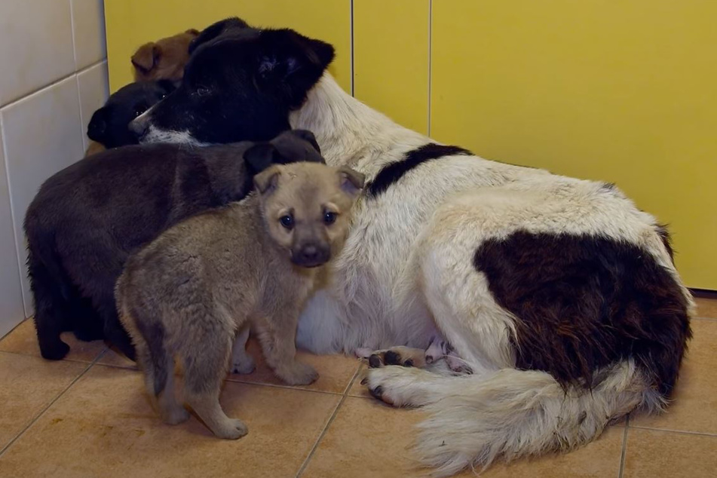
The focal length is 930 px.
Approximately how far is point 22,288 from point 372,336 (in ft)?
4.05

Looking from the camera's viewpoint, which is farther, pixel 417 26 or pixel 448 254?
pixel 417 26

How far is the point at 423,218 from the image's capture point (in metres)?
2.83

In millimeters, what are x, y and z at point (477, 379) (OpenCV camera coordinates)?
(327, 387, 2566)

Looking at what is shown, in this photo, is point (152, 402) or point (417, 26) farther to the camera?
point (417, 26)

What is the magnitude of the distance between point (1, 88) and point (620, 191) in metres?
2.00

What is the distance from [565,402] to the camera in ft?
8.13

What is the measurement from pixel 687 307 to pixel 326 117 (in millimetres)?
1241

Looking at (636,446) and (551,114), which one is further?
(551,114)

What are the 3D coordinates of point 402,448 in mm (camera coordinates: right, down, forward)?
(121, 570, 2545)

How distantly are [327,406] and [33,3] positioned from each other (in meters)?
1.66

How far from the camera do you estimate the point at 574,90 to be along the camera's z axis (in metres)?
3.15

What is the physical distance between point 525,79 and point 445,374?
1079mm

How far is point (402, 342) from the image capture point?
9.89ft

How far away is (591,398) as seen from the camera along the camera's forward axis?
2.50 m

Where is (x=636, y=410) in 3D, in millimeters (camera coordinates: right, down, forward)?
(795, 490, 2668)

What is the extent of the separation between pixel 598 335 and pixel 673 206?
951mm

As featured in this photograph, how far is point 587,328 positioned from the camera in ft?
8.25

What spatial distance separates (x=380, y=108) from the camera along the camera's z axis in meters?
3.34

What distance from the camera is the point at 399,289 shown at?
9.36 ft

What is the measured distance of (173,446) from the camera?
8.38 feet
